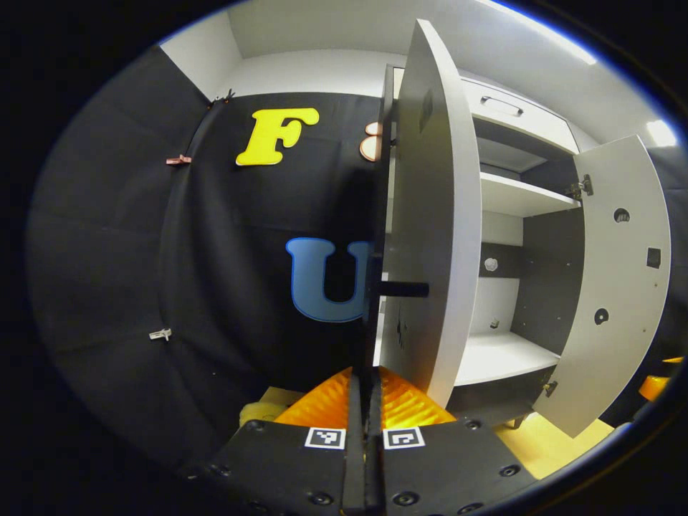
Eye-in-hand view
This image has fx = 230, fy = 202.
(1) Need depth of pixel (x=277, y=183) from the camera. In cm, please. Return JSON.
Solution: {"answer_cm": 61.5}
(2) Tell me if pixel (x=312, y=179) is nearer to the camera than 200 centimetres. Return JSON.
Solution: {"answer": true}
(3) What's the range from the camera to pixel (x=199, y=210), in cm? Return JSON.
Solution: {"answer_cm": 60.2}
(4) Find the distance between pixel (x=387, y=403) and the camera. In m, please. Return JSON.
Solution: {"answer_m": 0.093}
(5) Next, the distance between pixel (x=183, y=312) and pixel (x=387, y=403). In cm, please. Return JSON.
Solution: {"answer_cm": 75.5}
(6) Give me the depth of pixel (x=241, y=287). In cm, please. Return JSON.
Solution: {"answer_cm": 60.9}
